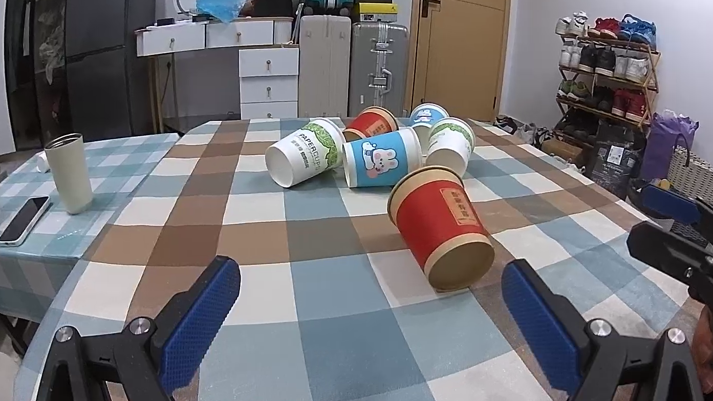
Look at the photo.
If the camera may only move in a straight line, which of the red paper cup @ (430, 208) or the white-green cup @ (450, 148) is the shorter trip to bump?
(1) the red paper cup (2) the white-green cup
1

If you ran a tape measure from the lens to each object, which of the red paper cup @ (430, 208) or the white-green cup @ (450, 148) would give the larger reading?
(1) the red paper cup (2) the white-green cup
2

